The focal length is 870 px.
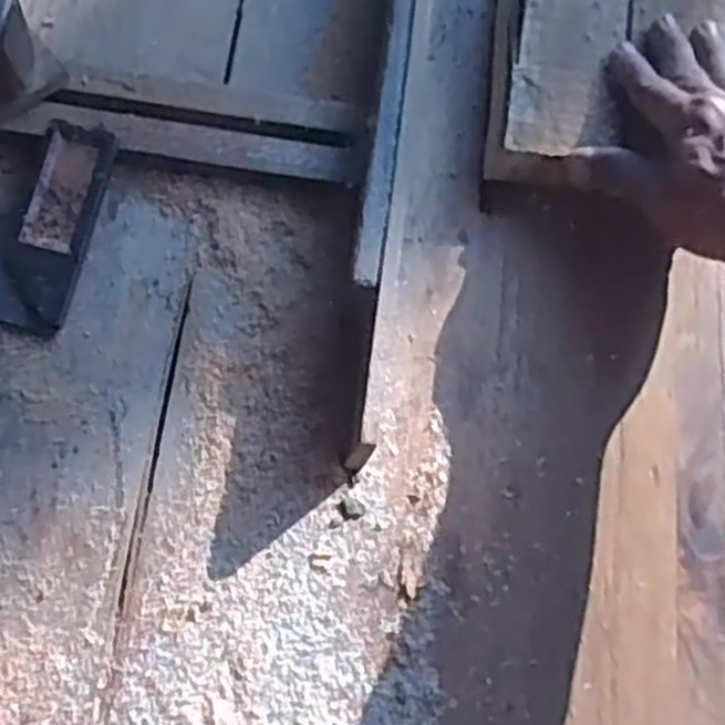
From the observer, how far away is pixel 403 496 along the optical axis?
47.3cm

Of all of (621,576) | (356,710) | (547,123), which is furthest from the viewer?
(547,123)

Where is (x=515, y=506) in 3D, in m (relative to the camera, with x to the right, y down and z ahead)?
(0.080, 0.077, 0.483)

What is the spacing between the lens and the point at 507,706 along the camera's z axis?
0.45 metres

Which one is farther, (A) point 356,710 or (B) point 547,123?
(B) point 547,123

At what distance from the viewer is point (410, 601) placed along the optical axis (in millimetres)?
456

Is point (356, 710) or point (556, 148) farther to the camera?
point (556, 148)

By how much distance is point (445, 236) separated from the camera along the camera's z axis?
0.53 meters

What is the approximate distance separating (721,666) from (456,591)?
137mm

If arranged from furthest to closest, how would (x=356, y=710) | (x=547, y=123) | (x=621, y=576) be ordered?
(x=547, y=123) > (x=621, y=576) > (x=356, y=710)

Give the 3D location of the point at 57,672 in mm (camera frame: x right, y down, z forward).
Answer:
(-152, 153, 415)

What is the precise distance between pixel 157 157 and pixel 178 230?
0.150 ft

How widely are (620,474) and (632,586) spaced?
59 mm

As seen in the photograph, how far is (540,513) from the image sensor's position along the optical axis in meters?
0.48

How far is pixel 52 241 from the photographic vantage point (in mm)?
473

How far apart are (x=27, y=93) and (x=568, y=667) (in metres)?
0.44

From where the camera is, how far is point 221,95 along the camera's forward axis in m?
0.53

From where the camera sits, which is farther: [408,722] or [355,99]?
[355,99]

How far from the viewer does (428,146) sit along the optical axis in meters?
0.55

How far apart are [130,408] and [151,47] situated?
243mm

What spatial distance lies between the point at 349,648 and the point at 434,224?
0.25 m

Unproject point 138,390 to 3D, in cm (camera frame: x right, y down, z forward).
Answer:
(-12.5, 1.5, 47.0)

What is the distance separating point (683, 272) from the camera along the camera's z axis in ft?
1.81
